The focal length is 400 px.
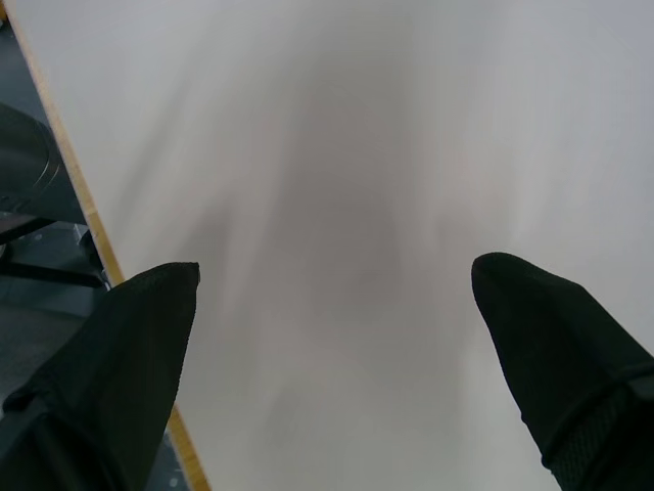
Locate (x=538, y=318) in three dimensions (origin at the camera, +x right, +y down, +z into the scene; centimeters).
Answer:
(3.9, 1.3, 7.2)

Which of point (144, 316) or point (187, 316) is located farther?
point (187, 316)

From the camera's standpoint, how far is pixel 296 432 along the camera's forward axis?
0.12m

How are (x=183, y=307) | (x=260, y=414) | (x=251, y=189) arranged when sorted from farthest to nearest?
(x=251, y=189), (x=260, y=414), (x=183, y=307)

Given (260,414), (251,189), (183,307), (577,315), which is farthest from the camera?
(251,189)

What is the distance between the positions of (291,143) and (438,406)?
0.11m

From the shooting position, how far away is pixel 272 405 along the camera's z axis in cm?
12.1

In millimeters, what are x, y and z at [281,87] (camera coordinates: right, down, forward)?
(-17, -68, 174)

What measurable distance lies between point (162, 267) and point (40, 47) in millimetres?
176

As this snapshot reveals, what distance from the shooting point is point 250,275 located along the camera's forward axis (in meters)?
0.14

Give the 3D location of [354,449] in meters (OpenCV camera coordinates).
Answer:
(0.009, 0.058, 0.113)

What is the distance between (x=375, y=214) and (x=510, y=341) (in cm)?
7.6

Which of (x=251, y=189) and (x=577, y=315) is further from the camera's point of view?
(x=251, y=189)

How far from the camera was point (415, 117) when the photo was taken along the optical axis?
16.4cm

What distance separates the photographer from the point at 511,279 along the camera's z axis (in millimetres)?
84

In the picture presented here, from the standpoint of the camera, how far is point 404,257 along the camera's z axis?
0.14 m

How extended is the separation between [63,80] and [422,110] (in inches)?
6.45

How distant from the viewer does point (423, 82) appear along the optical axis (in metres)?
0.17

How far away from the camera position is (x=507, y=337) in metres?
0.08

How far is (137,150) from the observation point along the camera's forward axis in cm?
16.8

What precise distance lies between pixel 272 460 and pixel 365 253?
0.07 metres

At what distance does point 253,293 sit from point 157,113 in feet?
0.31

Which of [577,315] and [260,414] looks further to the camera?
[260,414]
